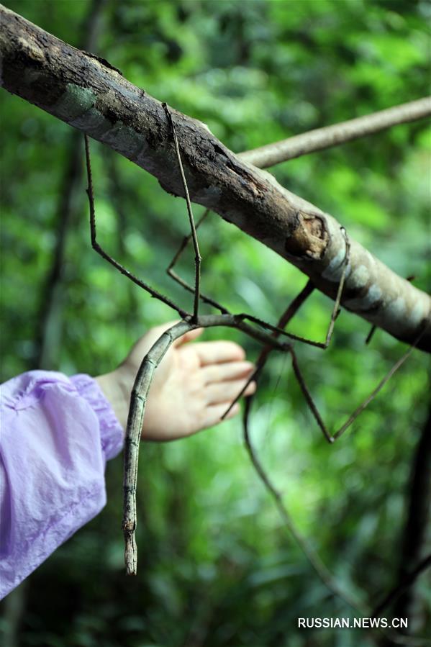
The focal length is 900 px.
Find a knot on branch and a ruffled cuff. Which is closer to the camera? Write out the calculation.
Knot on branch: at (308, 237), depth ≈ 67.9 cm
Ruffled cuff: at (102, 414), depth ≈ 75.7 cm
Compare the depths: 67.9 < 75.7
Answer: knot on branch
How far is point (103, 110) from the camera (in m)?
0.576
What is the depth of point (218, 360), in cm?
94.4
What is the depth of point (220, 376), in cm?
93.1
